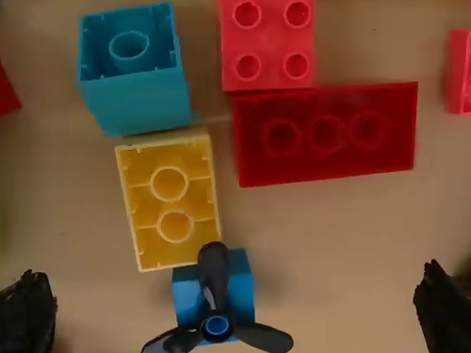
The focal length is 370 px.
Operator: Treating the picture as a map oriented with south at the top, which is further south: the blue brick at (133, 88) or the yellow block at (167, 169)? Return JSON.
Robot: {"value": "the blue brick"}
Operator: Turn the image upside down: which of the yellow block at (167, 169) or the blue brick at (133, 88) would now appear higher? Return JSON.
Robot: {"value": "the yellow block"}
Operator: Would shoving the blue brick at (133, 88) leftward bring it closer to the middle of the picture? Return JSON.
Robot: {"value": "no"}
